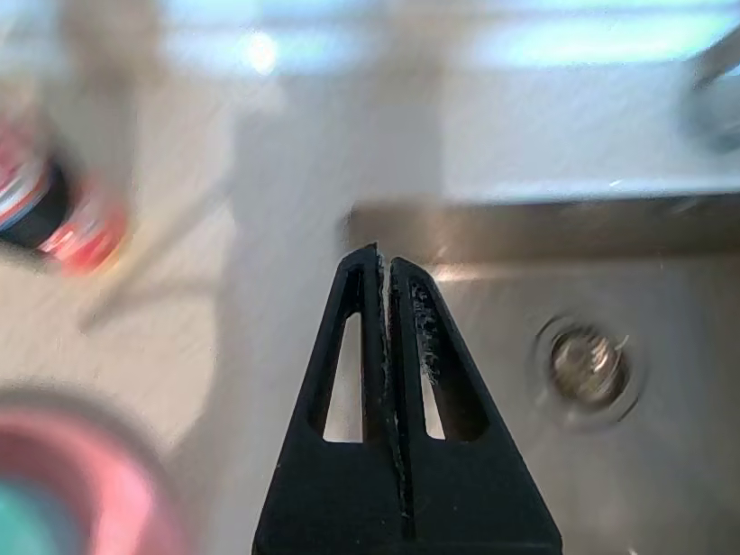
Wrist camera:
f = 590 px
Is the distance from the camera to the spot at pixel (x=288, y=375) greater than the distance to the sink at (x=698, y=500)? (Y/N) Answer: N
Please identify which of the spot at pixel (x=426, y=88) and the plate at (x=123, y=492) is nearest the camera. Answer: the plate at (x=123, y=492)
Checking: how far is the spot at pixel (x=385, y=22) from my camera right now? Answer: 0.360m
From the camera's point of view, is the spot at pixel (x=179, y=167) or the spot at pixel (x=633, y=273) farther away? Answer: the spot at pixel (x=633, y=273)
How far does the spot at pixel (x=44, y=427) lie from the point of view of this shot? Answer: 0.314m
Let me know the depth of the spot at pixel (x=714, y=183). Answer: 0.411m
